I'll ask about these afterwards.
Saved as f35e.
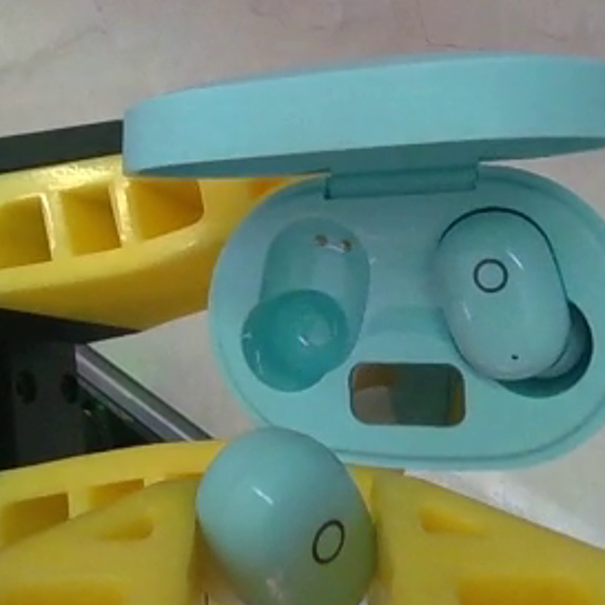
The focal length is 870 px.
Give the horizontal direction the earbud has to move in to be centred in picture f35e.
Left.
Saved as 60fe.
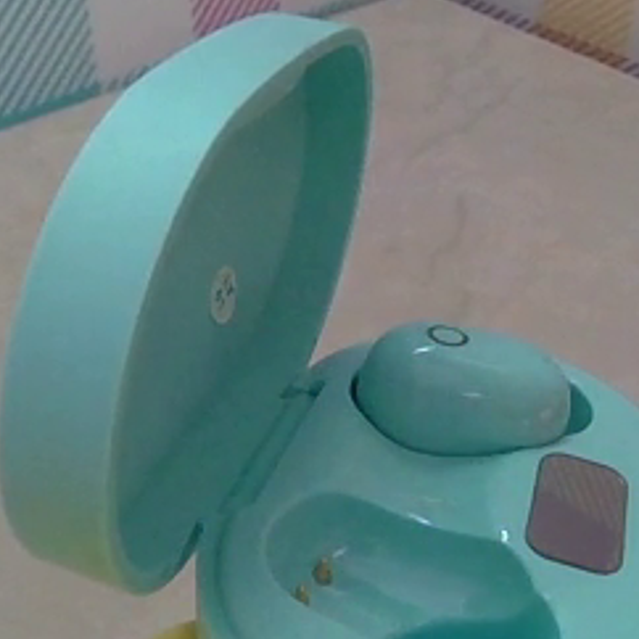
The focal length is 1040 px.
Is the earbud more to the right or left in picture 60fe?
Right.
